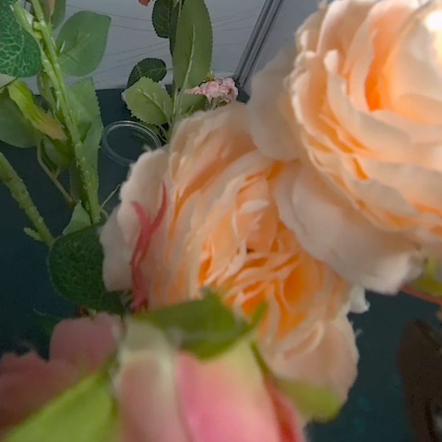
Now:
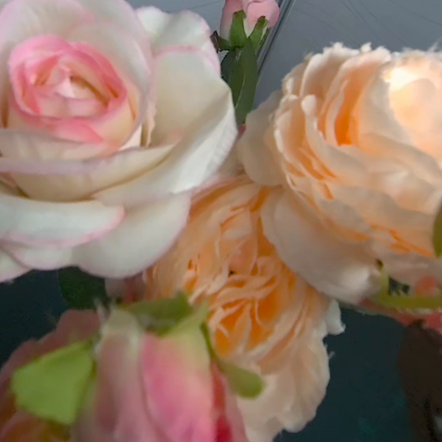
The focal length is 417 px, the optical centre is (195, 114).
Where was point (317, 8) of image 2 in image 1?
out of view
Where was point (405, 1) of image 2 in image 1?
out of view
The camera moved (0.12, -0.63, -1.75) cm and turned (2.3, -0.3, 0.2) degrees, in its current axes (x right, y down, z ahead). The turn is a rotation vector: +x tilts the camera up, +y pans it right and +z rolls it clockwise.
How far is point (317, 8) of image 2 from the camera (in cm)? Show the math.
Match in image 1: out of view, so can't triangulate
Estimated depth ≈ 95.6 cm
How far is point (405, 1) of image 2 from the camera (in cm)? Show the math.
Match in image 1: out of view, so can't triangulate
Estimated depth ≈ 79.6 cm
